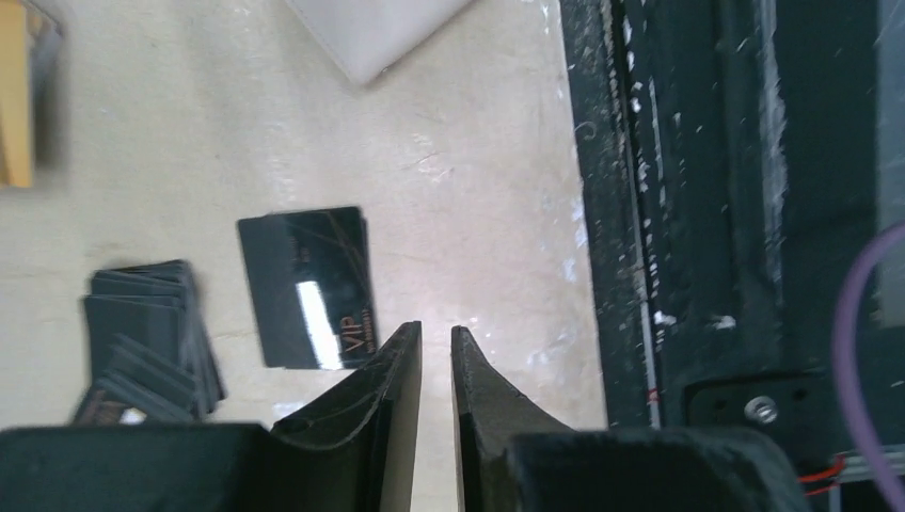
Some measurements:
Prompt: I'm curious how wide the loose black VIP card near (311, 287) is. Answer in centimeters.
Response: around 6.6 cm

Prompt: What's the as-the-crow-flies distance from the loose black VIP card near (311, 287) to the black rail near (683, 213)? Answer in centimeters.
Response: around 19.9 cm

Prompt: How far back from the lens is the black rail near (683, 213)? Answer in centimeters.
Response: around 23.1 cm

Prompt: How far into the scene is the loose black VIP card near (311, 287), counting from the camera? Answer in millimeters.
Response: around 249 mm

